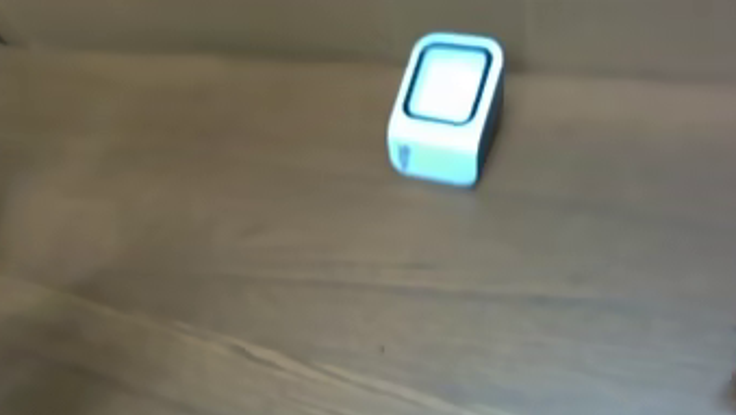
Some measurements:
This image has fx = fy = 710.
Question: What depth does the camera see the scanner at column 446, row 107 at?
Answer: The depth is 0.690 m.

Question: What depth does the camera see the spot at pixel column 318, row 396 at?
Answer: The depth is 0.612 m.

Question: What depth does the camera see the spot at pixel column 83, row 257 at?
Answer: The depth is 0.755 m.

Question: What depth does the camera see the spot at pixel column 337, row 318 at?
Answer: The depth is 0.654 m.

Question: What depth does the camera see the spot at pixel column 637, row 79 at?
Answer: The depth is 0.755 m.

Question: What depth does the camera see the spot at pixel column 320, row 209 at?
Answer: The depth is 0.732 m.

